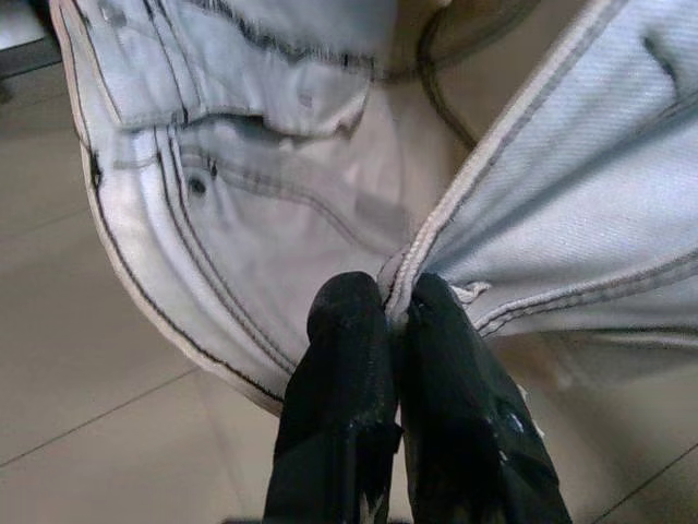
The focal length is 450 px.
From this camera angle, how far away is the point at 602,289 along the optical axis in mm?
99

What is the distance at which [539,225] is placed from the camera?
0.094m

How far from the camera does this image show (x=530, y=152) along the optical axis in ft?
0.248

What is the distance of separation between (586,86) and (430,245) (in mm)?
36

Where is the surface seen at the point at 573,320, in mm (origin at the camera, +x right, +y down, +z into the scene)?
(50, 13, 102)

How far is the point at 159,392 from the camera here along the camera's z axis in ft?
2.759

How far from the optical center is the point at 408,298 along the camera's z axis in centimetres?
8.1

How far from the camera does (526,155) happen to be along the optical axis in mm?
76

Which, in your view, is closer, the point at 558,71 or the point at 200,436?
the point at 558,71

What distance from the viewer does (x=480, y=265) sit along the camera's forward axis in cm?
9.6

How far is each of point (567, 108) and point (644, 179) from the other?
0.121ft

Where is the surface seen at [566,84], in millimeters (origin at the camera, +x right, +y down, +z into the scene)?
(33, -28, 70)

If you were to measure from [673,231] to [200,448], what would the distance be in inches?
33.38

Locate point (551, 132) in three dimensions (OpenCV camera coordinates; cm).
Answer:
(3.3, -2.2, 7.5)

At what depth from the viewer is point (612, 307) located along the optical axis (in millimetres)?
102

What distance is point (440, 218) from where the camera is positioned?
8.3 cm

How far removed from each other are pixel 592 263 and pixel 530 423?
0.046 meters

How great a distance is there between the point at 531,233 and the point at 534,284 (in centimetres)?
1.2

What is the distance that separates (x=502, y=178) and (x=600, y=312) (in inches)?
1.84

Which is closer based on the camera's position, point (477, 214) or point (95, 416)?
point (477, 214)
